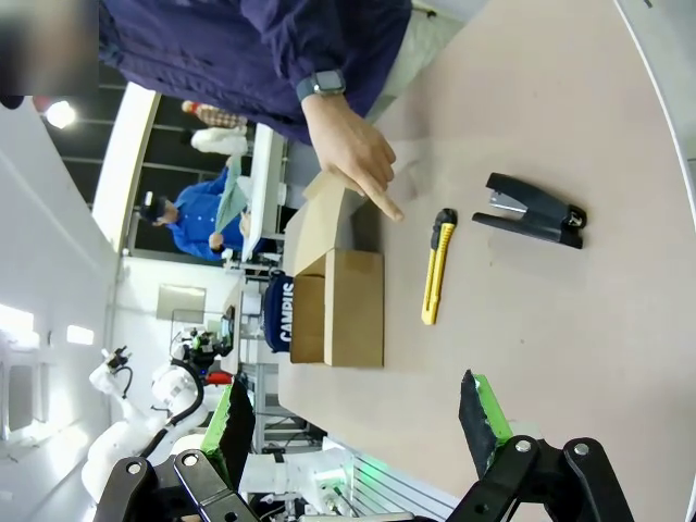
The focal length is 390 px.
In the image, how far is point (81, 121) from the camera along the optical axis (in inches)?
223.00

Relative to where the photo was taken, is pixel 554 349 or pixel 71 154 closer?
pixel 554 349

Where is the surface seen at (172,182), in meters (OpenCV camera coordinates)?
(-3.022, -1.533, 6.219)

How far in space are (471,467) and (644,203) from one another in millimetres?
314

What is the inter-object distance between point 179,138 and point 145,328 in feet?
11.11

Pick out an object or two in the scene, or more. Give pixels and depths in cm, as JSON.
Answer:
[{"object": "yellow utility knife", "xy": [437, 265], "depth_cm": 47.9}]

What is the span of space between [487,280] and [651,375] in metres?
0.21

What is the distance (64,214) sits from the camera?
316.2 centimetres

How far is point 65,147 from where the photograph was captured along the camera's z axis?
5.47m

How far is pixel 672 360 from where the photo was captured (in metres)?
0.20

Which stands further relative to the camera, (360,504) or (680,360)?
(360,504)

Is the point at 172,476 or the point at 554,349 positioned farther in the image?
the point at 554,349

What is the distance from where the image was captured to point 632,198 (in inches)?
9.63

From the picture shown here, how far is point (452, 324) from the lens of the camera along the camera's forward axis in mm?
452

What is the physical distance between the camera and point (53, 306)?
10.012ft

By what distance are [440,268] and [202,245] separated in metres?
2.42

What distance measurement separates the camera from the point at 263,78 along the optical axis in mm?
664

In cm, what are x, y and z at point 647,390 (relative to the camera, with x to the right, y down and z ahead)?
(21.4, 8.5, 21.6)
